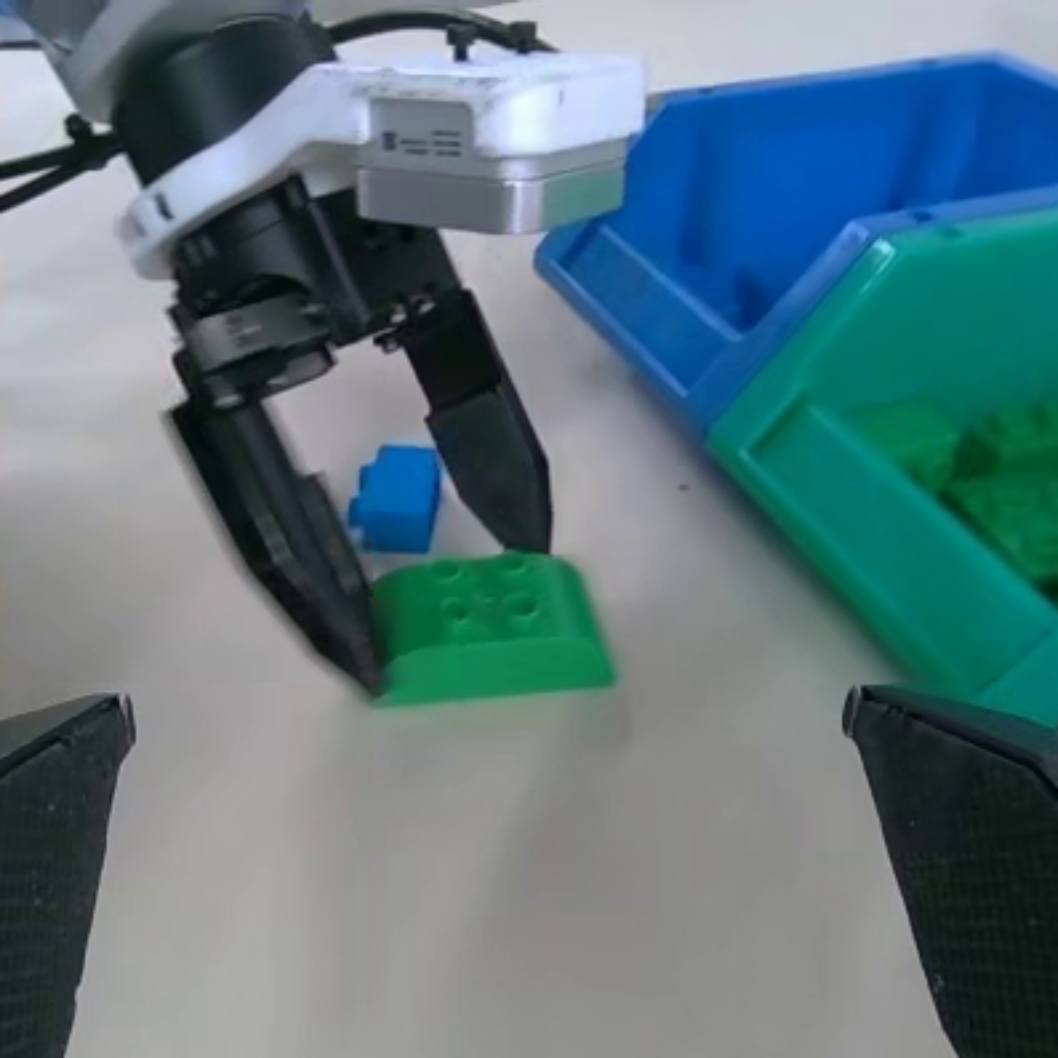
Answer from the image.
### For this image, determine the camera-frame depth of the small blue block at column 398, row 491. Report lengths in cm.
28.6 centimetres

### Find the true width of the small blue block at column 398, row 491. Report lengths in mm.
24 millimetres

